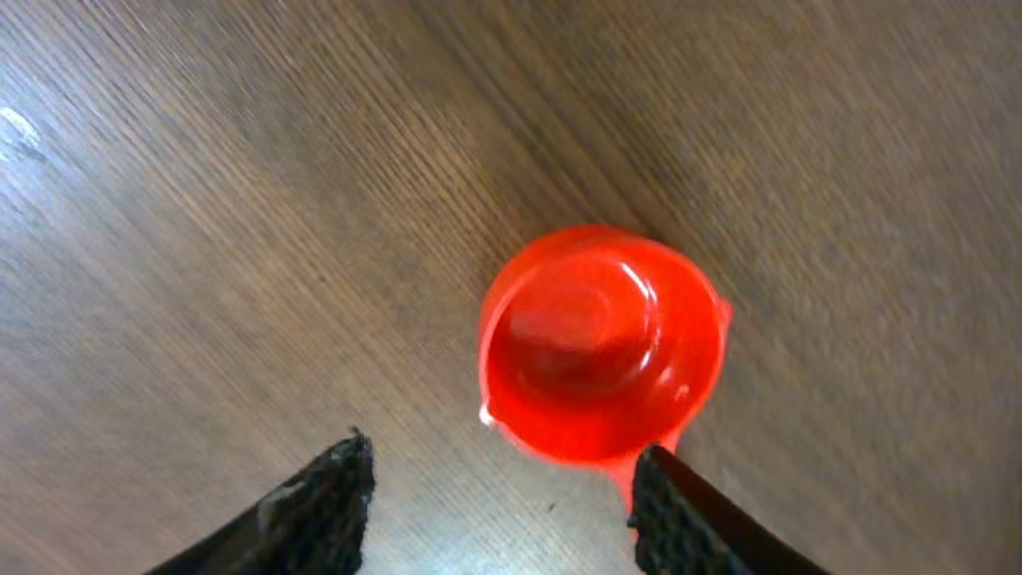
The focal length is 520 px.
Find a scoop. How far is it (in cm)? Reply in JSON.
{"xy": [604, 318], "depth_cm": 14.6}
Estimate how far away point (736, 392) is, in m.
0.16
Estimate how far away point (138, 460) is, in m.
0.14
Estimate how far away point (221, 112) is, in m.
0.13
